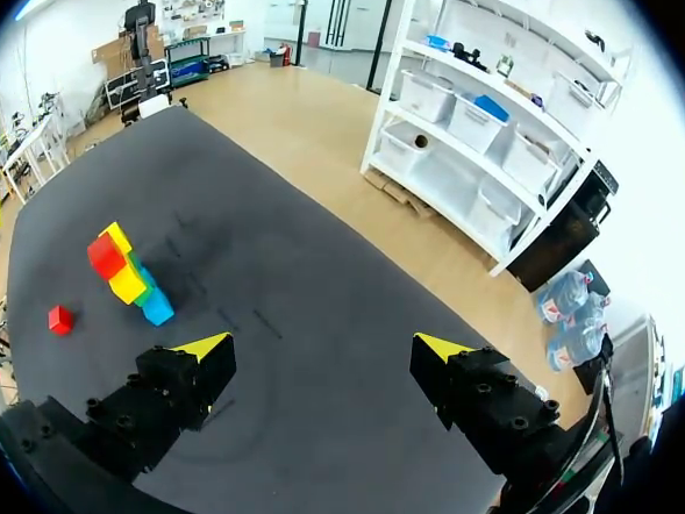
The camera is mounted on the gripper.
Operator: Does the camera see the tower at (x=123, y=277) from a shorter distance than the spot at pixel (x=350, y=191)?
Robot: Yep.
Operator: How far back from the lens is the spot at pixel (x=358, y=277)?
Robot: 12.5 inches.
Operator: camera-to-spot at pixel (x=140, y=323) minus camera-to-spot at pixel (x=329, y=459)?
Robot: 1.3 inches behind.
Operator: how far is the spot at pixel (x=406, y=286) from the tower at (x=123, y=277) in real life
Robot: Around 13.2 inches.
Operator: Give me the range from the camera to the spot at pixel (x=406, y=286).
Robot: The spot at pixel (x=406, y=286) sits about 12.7 inches away.
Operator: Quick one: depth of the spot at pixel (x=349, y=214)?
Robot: Close to 53.6 inches.
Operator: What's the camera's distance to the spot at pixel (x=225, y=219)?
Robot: 13.1 inches, roughly.
